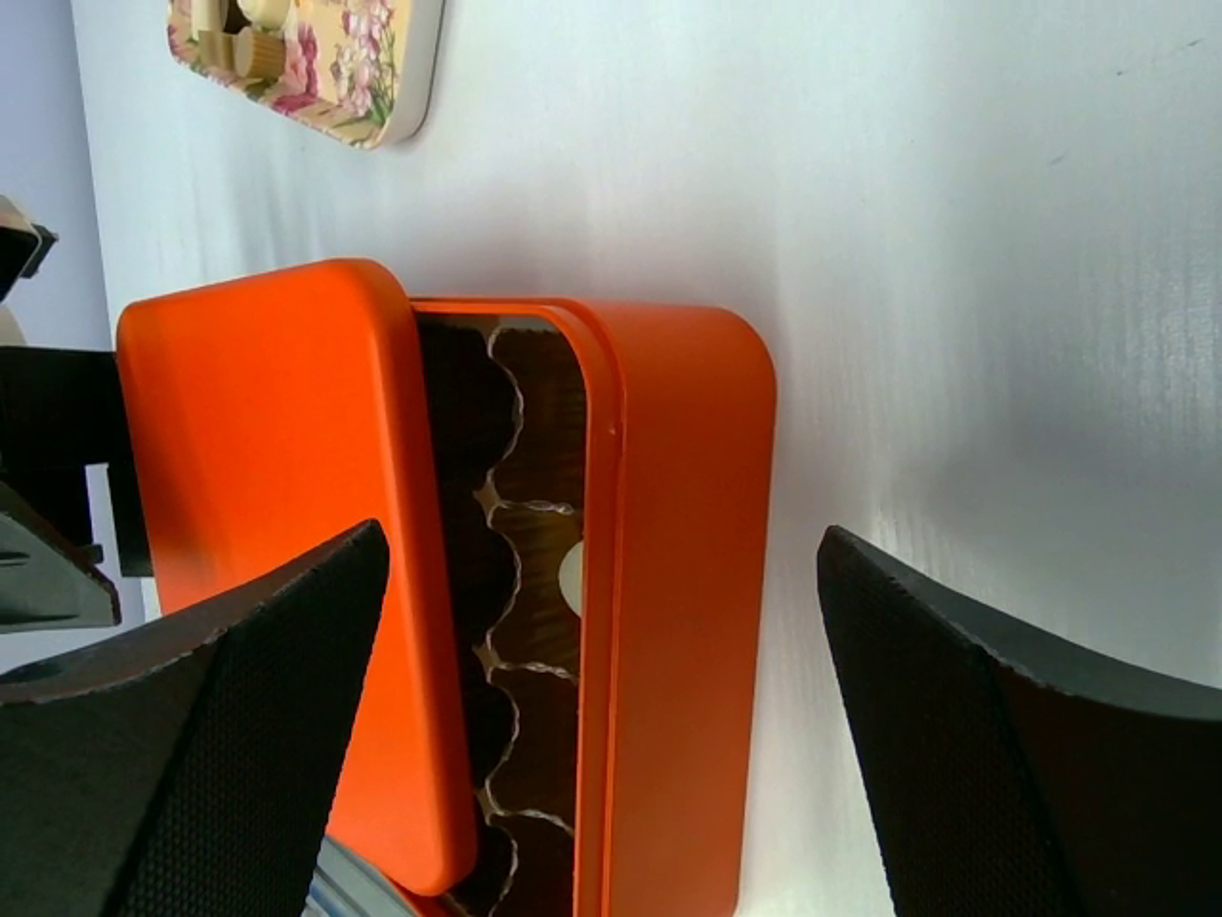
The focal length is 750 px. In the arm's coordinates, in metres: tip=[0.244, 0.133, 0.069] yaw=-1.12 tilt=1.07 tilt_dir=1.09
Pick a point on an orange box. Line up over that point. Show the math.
Orange box: at (281, 411)
Where the gripper would land: (719, 525)
Gap right in the image ≈ -0.101 m
Gap up in the image ≈ 0.025 m
Image right, in the arm's axes = (cos(yaw), sin(yaw)) = (cos(-1.12), sin(-1.12)) = (0.436, -0.900)
Image up, in the arm's axes = (-sin(yaw), cos(yaw)) = (0.900, 0.436)
Move = gap right × image right + gap up × image up = -0.101 × (0.436, -0.900) + 0.025 × (0.900, 0.436) = (-0.022, 0.102) m
New position = tip + move = (0.244, 0.133) + (-0.022, 0.102) = (0.222, 0.235) m
Length of the move = √((-0.022)² + 0.102²) = 0.104 m
Lined up before moving (within 0.02 m)? 0.104 ≥ 0.02, so no
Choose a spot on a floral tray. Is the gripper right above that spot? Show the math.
Floral tray: at (354, 81)
Where the gripper would land: (719, 525)
Gap right in the image ≈ -0.204 m
Gap up in the image ≈ 0.160 m
Image right, in the arm's axes = (cos(yaw), sin(yaw)) = (cos(-1.12), sin(-1.12)) = (0.436, -0.900)
Image up, in the arm's axes = (-sin(yaw), cos(yaw)) = (0.900, 0.436)
Move = gap right × image right + gap up × image up = -0.204 × (0.436, -0.900) + 0.160 × (0.900, 0.436) = (0.055, 0.253) m
New position = tip + move = (0.244, 0.133) + (0.055, 0.253) = (0.299, 0.386) m
Length of the move = √(0.055² + 0.253²) = 0.259 m
Lined up (within 0.02 m)? 0.259 ≥ 0.02, so no
